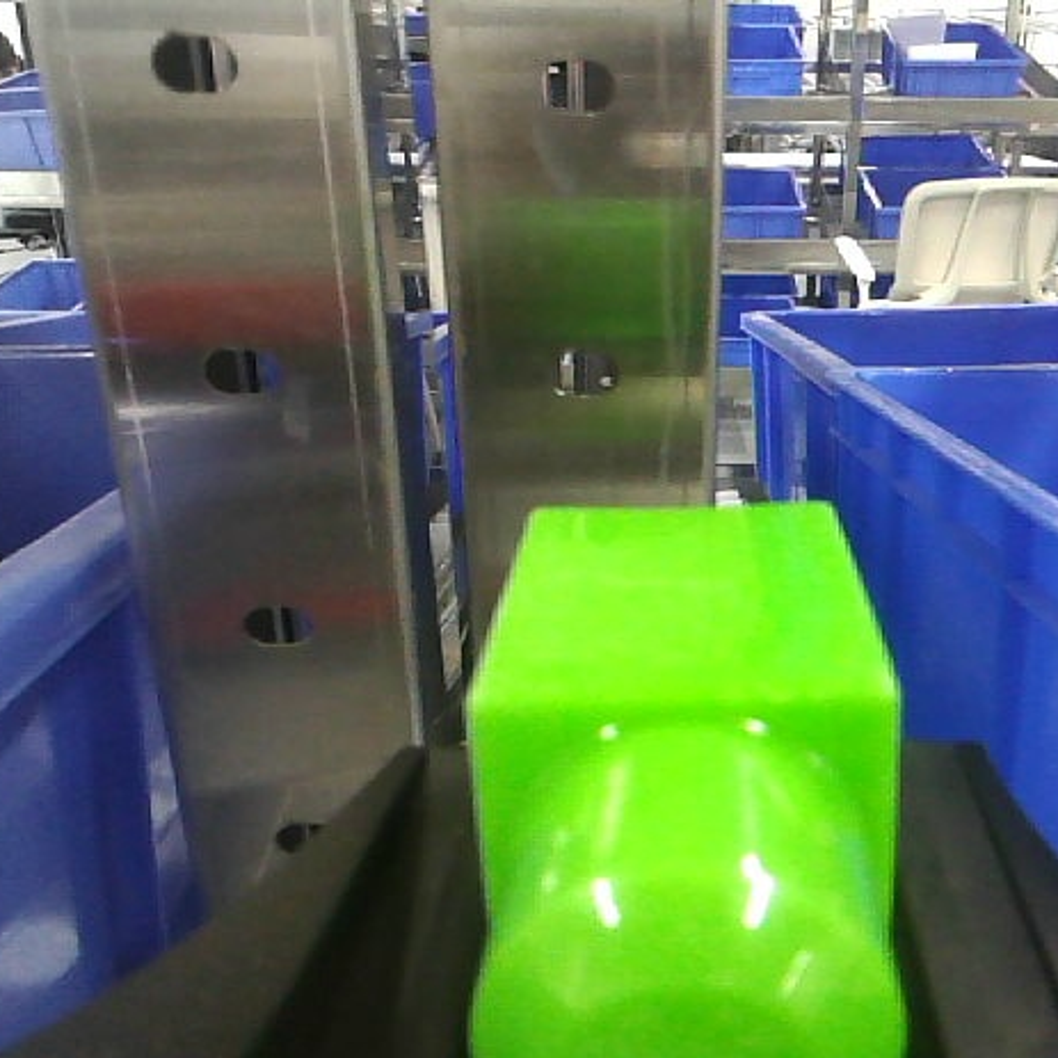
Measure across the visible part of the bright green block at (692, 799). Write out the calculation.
Actual size ≈ 3.3 cm
Edges: (475, 803), (898, 797)
Apparent size = √((898 − 475)² + (803 − 797)²) = 423 px
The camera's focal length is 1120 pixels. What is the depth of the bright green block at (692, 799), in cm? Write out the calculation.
Distance = focal length × actual size ÷ apparent size = 1120 × 3.3 ÷ 423 = 8.7 cm
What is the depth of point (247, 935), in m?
0.08
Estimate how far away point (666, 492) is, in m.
0.21
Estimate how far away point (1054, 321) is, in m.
1.06
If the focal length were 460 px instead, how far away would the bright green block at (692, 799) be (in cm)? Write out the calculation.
Distance = focal length × actual size ÷ apparent size = 460 × 3.3 ÷ 423 = 3.6 cm
